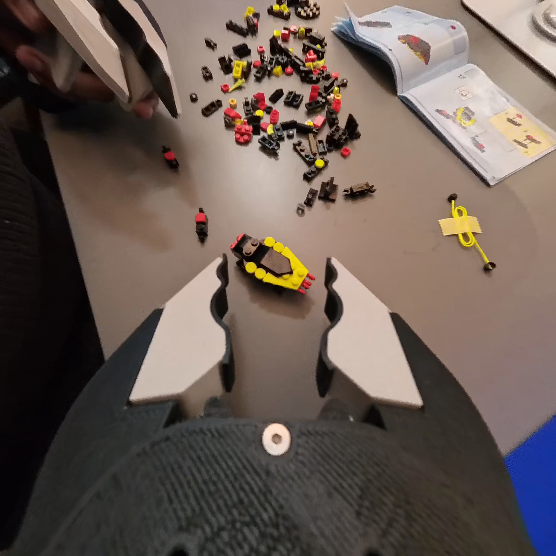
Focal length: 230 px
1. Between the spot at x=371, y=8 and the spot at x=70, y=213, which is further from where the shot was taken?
The spot at x=371, y=8.
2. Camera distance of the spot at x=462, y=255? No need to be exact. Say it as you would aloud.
Nineteen centimetres.
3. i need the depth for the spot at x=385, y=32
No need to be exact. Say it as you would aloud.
Twenty-six centimetres.
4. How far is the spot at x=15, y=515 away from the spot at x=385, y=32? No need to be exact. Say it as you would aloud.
Fifty-three centimetres.
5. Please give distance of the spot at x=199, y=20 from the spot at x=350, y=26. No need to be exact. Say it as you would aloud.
Eighteen centimetres.
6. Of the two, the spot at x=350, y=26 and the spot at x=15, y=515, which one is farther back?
The spot at x=350, y=26.
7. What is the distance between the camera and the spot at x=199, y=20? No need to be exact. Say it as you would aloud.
Twenty-eight centimetres.
